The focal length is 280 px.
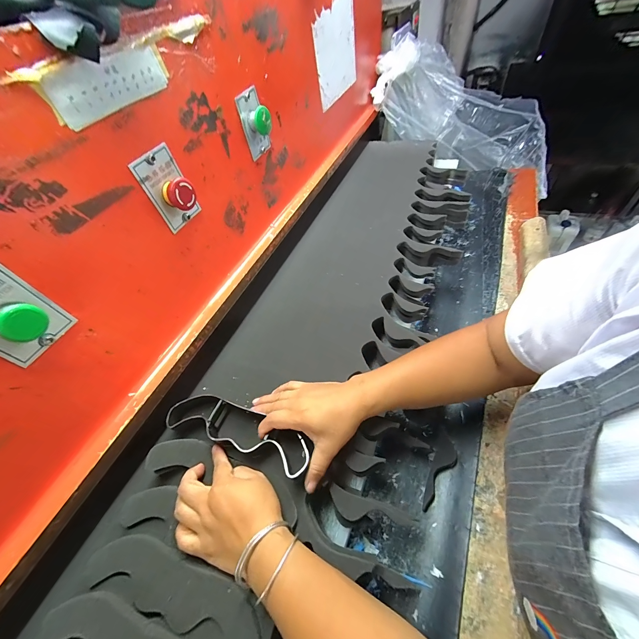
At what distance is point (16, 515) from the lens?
0.278 meters

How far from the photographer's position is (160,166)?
339mm

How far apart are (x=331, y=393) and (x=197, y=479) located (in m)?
0.198

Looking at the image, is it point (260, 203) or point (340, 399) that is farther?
point (260, 203)

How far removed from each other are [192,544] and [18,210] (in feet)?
1.195

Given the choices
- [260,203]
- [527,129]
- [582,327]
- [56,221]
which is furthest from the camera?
[527,129]

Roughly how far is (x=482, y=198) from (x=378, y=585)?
905 millimetres

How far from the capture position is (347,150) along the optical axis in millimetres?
783

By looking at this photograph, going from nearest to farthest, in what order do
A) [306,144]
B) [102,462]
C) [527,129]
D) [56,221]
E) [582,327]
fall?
[582,327] < [56,221] < [102,462] < [306,144] < [527,129]

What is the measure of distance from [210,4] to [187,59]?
3.14 inches

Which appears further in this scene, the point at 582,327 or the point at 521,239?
the point at 521,239

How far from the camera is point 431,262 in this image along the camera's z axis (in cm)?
61.2

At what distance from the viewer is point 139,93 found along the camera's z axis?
0.976ft

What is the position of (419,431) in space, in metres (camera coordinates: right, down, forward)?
(0.163, 0.182, 0.451)

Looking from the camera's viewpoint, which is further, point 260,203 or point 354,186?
point 354,186

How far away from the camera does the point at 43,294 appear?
0.266 metres

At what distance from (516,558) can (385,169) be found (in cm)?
95.5

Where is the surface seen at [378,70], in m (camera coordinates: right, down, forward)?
(0.188, -0.786, 0.877)

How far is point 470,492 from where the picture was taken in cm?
37.5

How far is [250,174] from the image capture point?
48.8 cm

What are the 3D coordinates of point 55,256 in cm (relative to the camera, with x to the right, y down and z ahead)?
(-25.7, -6.1, 27.0)

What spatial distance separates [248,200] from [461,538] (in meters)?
0.594

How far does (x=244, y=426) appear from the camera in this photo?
40.8 cm
